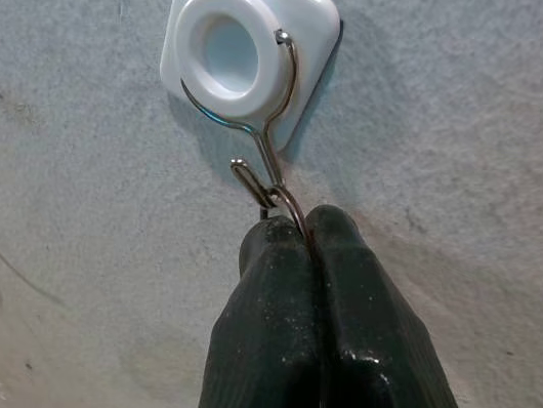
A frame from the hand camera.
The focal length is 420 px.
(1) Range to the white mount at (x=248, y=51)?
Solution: ~10.3 cm
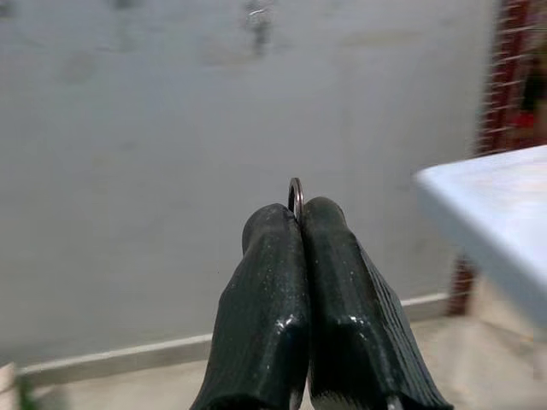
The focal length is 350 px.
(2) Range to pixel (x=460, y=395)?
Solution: ~84.1 cm
